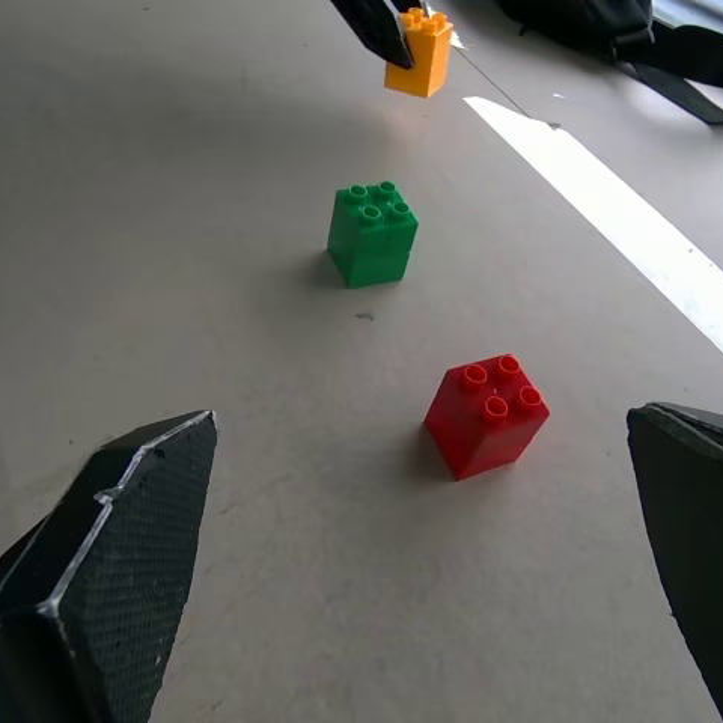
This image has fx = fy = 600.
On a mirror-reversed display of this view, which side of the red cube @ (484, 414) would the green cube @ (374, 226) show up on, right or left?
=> right
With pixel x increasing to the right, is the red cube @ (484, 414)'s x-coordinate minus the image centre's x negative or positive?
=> positive
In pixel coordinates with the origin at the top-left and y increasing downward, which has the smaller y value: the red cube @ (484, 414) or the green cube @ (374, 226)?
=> the green cube
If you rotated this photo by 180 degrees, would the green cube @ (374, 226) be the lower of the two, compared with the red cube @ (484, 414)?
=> yes
